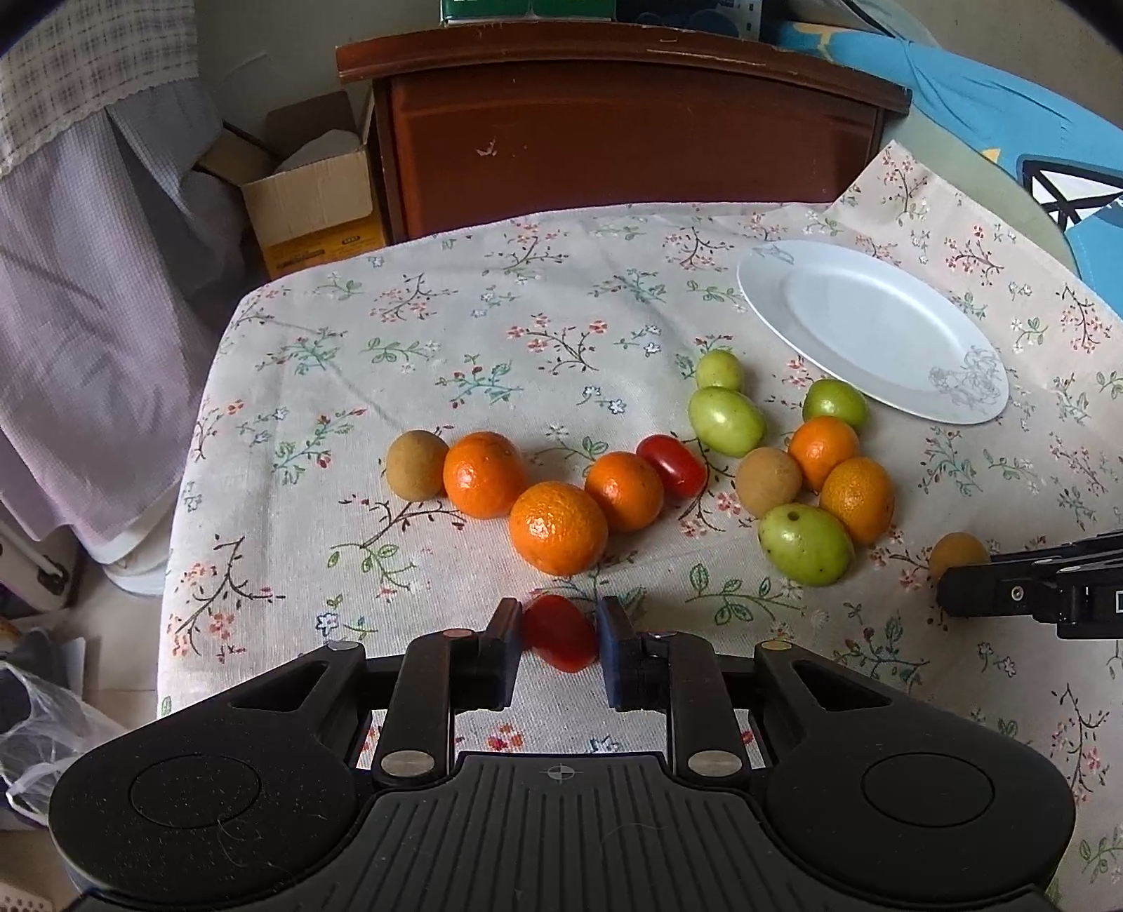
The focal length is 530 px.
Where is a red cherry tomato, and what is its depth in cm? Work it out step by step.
Position in the image: (560, 633)
Endpoints: (542, 659), (579, 609)
Size in pixels = √((579 − 542)² + (659 − 609)²) = 62 px
Physical size ≈ 1.8 cm
Depth = focal length × physical size ÷ size in pixels = 530 × 1.8 ÷ 62 = 15.4 cm
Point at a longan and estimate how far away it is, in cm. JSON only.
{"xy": [767, 481], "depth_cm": 18.8}
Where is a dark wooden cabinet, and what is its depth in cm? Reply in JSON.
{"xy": [618, 134], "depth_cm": 32.8}
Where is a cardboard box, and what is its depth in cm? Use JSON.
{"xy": [309, 204], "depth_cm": 39.8}
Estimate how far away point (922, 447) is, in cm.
22.2
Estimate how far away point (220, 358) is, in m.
0.27
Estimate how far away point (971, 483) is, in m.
0.21
